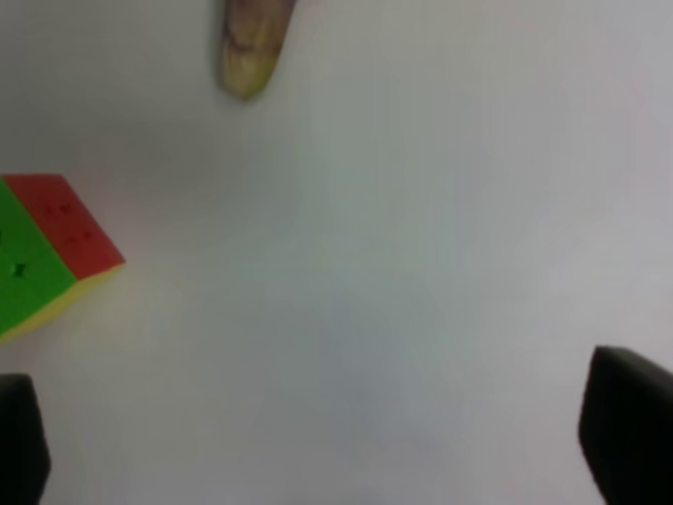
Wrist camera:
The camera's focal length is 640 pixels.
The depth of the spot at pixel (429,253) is 13 inches.
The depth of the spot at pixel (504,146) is 13 inches.
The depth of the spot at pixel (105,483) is 13 inches.
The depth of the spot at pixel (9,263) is 11 inches.
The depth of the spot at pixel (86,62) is 13 inches.
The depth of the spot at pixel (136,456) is 13 inches.
